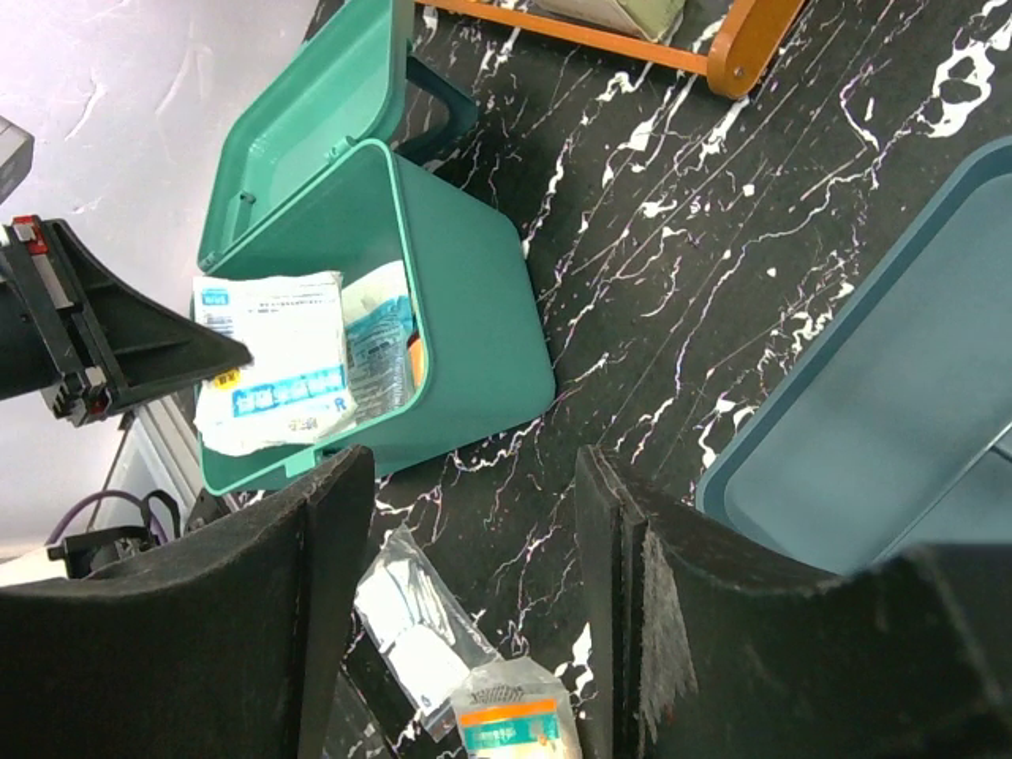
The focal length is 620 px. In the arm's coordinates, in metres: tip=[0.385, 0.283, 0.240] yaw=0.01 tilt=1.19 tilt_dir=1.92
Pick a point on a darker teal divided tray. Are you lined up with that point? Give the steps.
Darker teal divided tray: at (876, 451)
Spot straight below the gripper: (746, 480)
Offset right in the picture ≈ 0.060 m
Offset up in the picture ≈ 0.011 m
Picture right, in the arm's axes = (cos(yaw), sin(yaw)) = (cos(0.01), sin(0.01)) = (1.000, 0.010)
Picture up, in the arm's axes = (-sin(yaw), cos(yaw)) = (-0.010, 1.000)
Move = offset right · picture right + offset up · picture up = 0.060 · (1.000, 0.010) + 0.011 · (-0.010, 1.000) = (0.060, 0.012) m
Target = tip + move = (0.385, 0.283) + (0.060, 0.012) = (0.445, 0.295) m
Length of the move = √(0.060² + 0.012²) = 0.061 m
Lined up (within 0.02 m)? 0.061 ≥ 0.02, so no
